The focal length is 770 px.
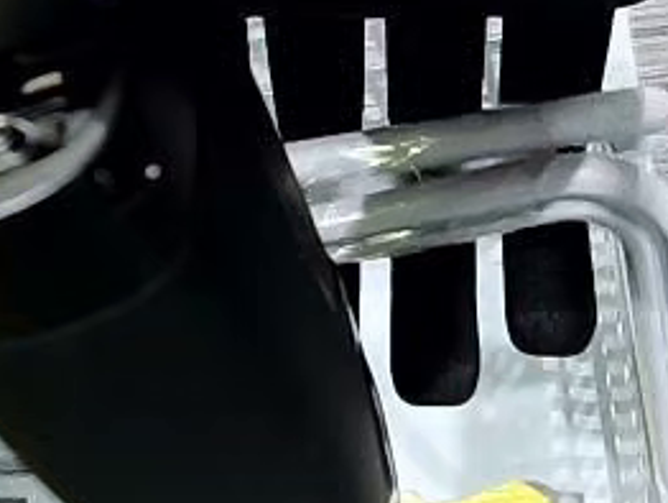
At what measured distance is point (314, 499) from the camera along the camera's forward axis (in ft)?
0.282

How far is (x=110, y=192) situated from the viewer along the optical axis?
0.054 meters

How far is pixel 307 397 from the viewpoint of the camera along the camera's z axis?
7.5 centimetres

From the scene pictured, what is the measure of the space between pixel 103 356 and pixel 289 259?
0.017 metres

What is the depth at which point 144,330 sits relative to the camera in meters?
0.061

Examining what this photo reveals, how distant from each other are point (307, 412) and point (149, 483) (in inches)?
0.65

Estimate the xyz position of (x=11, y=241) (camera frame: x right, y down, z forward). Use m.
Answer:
(-0.022, -0.001, 0.054)

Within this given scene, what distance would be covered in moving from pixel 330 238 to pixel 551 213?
0.032 metres

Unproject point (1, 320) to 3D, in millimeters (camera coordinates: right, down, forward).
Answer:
(-24, 5, 58)

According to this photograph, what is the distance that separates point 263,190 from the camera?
0.066 meters

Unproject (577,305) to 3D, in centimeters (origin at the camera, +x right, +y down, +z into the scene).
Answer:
(4.2, 0.9, 13.0)

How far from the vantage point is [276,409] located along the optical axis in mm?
73

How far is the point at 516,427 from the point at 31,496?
23.7 centimetres

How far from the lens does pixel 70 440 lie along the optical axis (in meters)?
0.069

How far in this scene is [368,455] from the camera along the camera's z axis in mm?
89

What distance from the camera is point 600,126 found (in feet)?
0.342

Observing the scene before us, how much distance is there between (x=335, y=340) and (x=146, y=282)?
0.024 m

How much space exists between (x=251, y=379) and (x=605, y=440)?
1.267ft
